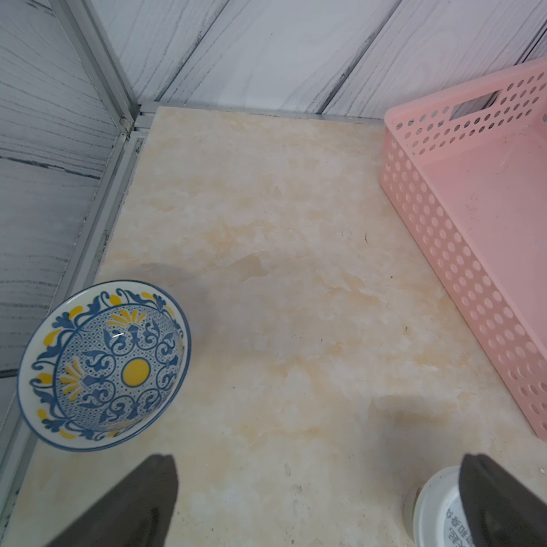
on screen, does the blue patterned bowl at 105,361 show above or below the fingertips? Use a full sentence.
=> The blue patterned bowl at 105,361 appears above the fingertips in the image.
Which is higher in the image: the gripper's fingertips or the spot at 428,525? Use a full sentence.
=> The gripper's fingertips are higher in the image.
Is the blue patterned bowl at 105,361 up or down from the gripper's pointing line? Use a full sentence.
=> To aim directly at the blue patterned bowl at 105,361, the end effector must shift, in its own frame, down.
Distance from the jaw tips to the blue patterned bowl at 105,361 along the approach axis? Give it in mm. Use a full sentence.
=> Along the gripper's pointing direction, the blue patterned bowl at 105,361 lies ahead of the fingertips by 146 millimetres.
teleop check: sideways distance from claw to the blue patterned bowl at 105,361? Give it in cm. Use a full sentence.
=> The side-to-side move that centers the gripper on the blue patterned bowl at 105,361 is 17 centimetres left.
